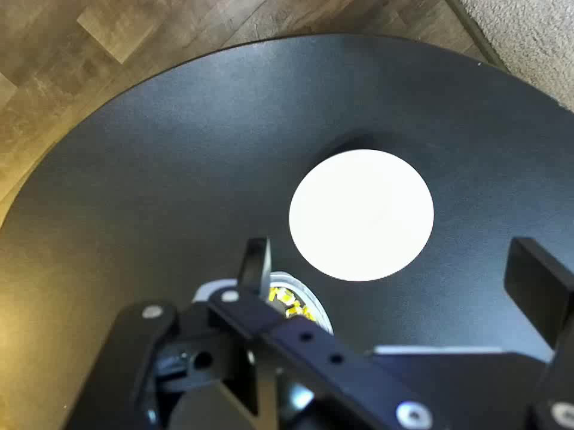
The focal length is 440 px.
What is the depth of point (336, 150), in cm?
54.1
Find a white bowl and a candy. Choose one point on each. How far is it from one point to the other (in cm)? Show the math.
White bowl: at (362, 215), depth ≈ 55.9 cm
Candy: at (286, 296), depth ≈ 61.5 cm
Difference across the image ≈ 15.1 cm
Depth difference = 61.5 - 55.9 = 5.6 cm
Distance = √(difference across the image² + depth difference²) = √(15.1² + 5.6²) = 16.1 cm
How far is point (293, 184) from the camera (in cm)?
55.3
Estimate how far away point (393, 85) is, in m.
0.514
